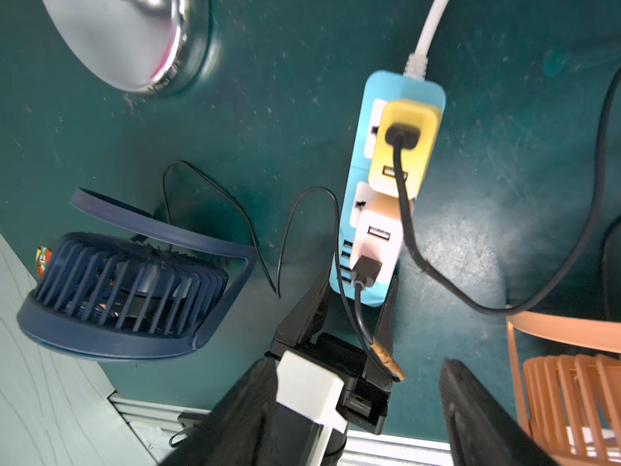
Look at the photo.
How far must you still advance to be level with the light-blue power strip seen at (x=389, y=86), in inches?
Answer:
I'd say 3.9 in.
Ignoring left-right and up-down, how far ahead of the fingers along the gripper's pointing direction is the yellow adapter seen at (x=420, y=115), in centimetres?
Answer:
Close to 6.4 cm.
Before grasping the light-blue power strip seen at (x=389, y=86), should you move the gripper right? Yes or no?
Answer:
yes
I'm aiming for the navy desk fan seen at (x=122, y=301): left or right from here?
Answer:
I'd say left.
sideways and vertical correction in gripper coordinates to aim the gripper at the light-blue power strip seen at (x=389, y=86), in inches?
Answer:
Move 0.9 in right and 3.5 in up.
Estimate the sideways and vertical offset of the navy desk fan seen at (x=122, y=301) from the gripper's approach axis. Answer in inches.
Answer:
Go 6.7 in left and 1.8 in down.
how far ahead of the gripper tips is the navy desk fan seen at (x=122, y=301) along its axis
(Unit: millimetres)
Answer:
88 mm ahead.
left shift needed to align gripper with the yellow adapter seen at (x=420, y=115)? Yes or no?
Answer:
no
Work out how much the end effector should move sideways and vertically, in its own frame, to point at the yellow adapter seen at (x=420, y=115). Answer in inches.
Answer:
Move 1.3 in right and 3.1 in up.
